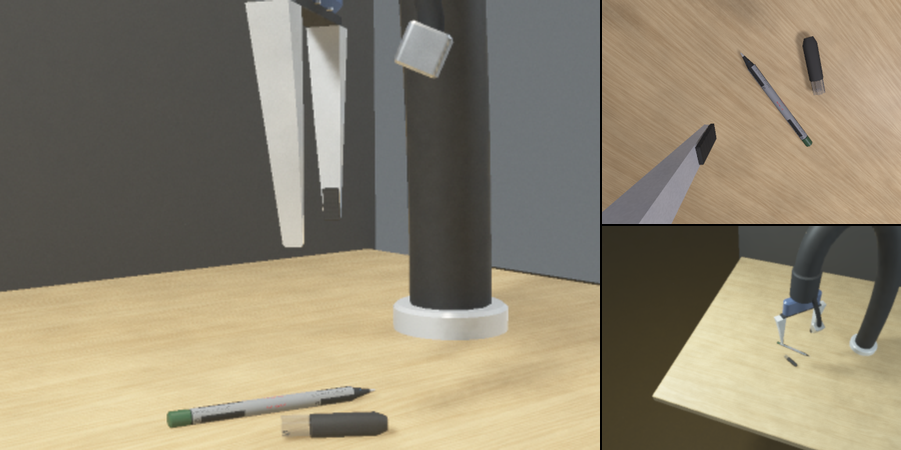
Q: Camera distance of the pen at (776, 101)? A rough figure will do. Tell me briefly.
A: I'd estimate 19 cm.
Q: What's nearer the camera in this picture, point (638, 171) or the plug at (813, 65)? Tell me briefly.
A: The plug at (813, 65) sits closer.
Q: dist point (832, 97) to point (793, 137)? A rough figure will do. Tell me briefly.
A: My estimate is 7 cm.
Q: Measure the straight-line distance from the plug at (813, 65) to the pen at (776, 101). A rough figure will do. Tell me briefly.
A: My estimate is 5 cm.
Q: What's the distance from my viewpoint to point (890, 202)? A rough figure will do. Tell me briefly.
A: I'd say 24 cm.
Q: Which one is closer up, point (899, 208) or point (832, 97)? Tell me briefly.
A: It looks like point (832, 97) is nearer.
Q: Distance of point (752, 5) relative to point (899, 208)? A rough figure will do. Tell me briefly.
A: Approximately 32 cm.
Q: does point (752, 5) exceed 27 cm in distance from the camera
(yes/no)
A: No
